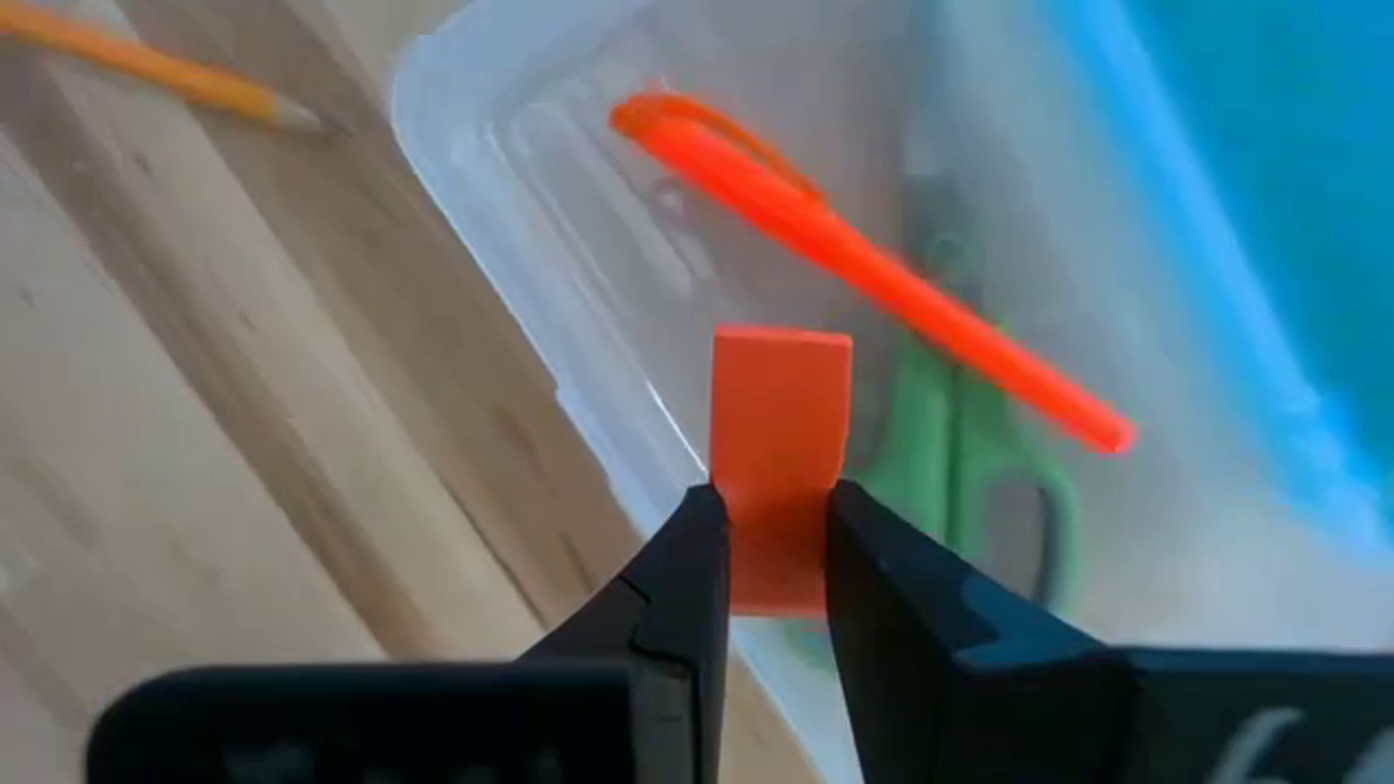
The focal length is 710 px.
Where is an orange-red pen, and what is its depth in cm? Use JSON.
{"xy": [874, 275], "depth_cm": 16.2}
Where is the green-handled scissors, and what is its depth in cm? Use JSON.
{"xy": [957, 456], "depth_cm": 17.3}
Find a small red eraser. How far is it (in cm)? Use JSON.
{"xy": [778, 445], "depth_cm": 10.3}
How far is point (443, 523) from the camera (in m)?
0.19
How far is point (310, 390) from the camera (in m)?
0.19
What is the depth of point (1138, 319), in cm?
17.3
